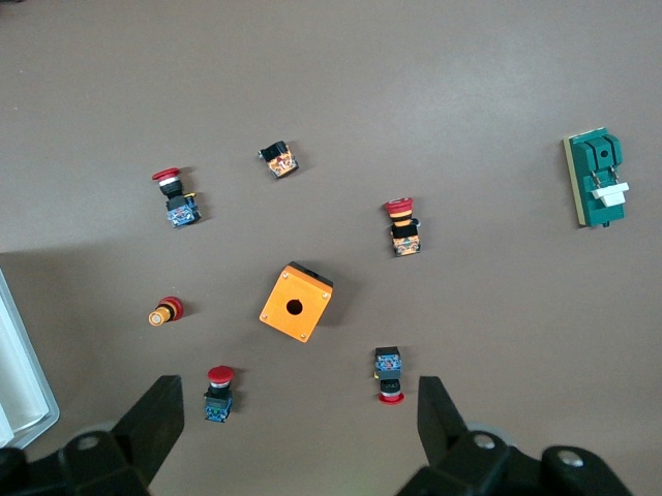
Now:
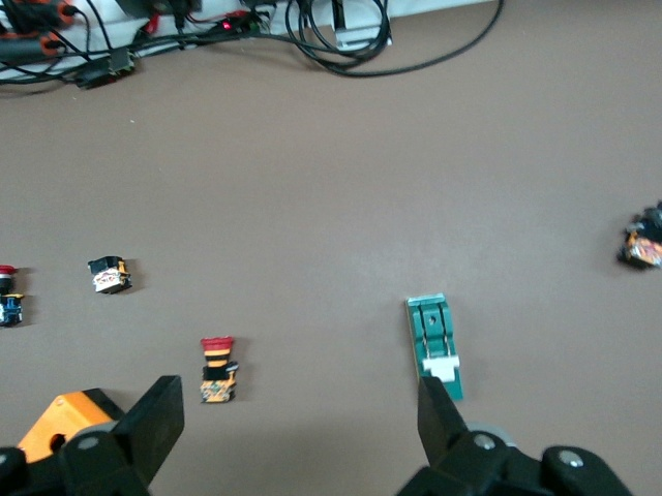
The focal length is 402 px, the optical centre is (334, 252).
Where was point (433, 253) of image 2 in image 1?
[590, 89]
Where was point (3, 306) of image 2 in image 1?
[187, 206]
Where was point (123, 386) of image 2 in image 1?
[318, 256]
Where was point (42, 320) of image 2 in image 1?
[221, 213]
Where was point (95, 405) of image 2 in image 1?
[305, 274]
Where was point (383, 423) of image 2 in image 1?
[548, 246]
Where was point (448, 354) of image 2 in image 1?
[616, 182]
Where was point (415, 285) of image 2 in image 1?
[573, 122]
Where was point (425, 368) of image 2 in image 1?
[596, 197]
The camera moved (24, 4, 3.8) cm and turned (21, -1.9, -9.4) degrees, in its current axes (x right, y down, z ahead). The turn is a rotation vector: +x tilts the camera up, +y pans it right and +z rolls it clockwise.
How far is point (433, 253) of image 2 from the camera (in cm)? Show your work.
In image 1: (590, 89)
Lens distortion: small
Without the rotation = (590, 89) rotated by (-21, 1.9, 9.4) degrees = (604, 285)
Disparity in x = 604 - 433 = 171 px
Pixels from centre = 604 - 334 = 270 px
Depth = (focal length × move right - pixels from centre × move ahead) / disparity = (402 × 24 - 270 × 3.8) / 171 = (9648 - 1026) / 171 = 8622 / 171 = 50.4 cm
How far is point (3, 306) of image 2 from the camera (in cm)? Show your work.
In image 1: (187, 206)
Lens distortion: small
Without the rotation = (187, 206) rotated by (-21, 1.9, 9.4) degrees = (197, 332)
Disparity in x = 197 - 3 = 194 px
Pixels from centre = 197 - 334 = -137 px
Depth = (focal length × move right - pixels from centre × move ahead) / disparity = (402 × 24 - (-137) × 3.8) / 194 = (9648 - (-520.6)) / 194 = 10168.6 / 194 = 52.4 cm
